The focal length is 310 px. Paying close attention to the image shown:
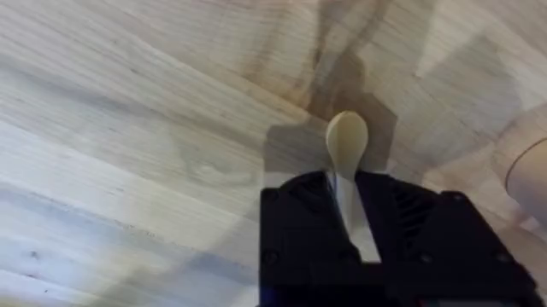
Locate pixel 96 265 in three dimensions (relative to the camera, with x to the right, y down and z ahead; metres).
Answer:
(-0.138, 0.086, 0.246)

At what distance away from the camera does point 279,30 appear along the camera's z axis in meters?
0.160

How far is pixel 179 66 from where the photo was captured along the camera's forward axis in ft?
0.550

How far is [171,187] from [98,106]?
6.6 cm

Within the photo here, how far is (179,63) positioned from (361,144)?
0.382 feet

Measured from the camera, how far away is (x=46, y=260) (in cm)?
24.1

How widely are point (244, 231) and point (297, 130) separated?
0.092 metres

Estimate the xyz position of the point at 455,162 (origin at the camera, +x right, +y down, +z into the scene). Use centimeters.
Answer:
(12.2, 0.4, 20.6)

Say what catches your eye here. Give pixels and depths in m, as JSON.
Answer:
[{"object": "spoon", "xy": [347, 162], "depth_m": 0.205}]

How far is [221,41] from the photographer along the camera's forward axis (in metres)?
0.162

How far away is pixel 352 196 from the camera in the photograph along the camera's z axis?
217 millimetres

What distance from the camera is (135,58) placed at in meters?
0.165

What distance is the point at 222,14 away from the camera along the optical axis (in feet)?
0.509

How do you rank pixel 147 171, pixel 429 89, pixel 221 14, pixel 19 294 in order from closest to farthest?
pixel 221 14 < pixel 429 89 < pixel 147 171 < pixel 19 294

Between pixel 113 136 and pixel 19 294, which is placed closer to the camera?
pixel 113 136

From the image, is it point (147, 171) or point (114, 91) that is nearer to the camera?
point (114, 91)

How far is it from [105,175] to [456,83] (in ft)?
0.727

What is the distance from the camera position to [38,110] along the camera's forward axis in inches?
7.00
